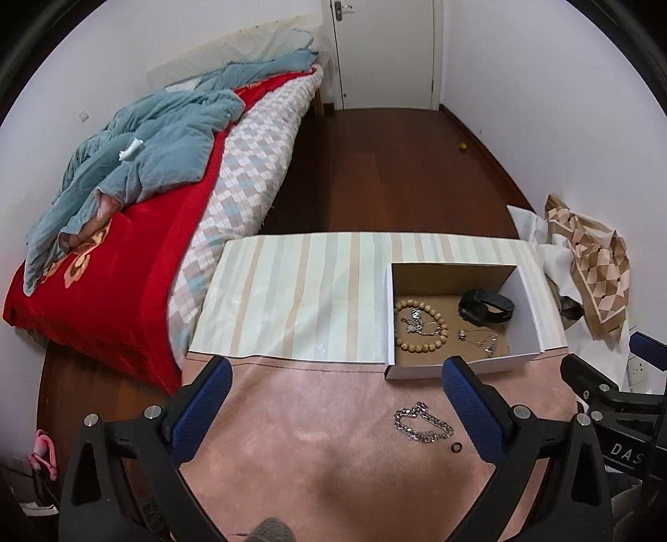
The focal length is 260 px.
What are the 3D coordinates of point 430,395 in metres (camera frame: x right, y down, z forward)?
(0.113, 0.134, 0.269)

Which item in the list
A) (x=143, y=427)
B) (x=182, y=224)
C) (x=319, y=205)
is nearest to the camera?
(x=143, y=427)

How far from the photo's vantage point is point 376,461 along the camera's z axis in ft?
0.768

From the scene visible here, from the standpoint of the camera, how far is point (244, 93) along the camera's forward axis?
100.9 cm

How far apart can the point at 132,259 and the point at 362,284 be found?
0.417m

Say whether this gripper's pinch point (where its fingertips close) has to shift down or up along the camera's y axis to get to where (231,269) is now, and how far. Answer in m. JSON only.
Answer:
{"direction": "up", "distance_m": 0.057}

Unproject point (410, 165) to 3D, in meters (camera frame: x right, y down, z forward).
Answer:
(0.425, -0.660, 1.286)

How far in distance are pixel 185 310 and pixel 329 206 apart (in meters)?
0.907

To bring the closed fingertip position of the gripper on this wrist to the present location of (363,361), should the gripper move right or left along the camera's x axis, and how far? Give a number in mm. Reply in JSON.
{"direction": "right", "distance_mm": 35}

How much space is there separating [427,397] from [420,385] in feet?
0.058

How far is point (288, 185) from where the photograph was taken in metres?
1.258

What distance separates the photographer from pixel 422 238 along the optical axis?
1.313 feet

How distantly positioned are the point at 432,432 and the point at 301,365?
18.0 cm

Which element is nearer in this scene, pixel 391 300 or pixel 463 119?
pixel 391 300

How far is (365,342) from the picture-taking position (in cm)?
31.6

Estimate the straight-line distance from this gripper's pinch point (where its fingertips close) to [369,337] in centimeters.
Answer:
19.6

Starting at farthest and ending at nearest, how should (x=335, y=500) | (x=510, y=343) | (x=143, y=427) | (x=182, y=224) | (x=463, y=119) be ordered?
(x=463, y=119)
(x=182, y=224)
(x=510, y=343)
(x=335, y=500)
(x=143, y=427)

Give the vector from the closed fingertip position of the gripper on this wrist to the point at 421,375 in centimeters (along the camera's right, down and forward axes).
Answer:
(9.7, 6.9, 13.3)

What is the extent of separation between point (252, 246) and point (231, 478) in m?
0.363

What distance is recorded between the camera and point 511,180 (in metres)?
1.071

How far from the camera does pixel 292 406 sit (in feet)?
0.911

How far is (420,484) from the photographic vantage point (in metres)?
0.211

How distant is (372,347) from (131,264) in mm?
433

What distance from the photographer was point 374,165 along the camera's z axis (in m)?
1.304

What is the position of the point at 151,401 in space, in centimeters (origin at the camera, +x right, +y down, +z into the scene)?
(-68.9, 44.2, 69.8)

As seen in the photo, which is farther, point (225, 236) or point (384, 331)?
point (225, 236)

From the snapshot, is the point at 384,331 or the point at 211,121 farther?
the point at 211,121
